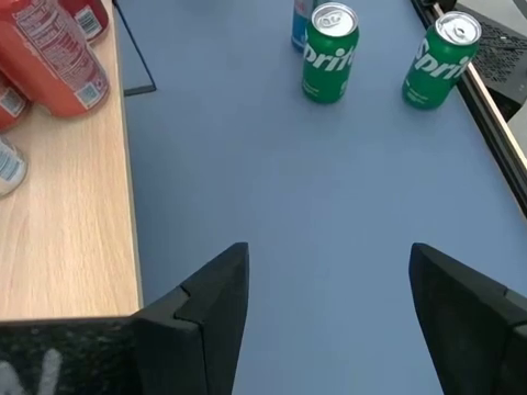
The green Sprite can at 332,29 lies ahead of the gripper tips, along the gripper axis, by 35.6 cm.
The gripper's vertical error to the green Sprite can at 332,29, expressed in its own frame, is 9.7 cm up.
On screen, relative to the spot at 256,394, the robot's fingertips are higher.
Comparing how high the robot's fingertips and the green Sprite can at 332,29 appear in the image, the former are lower.
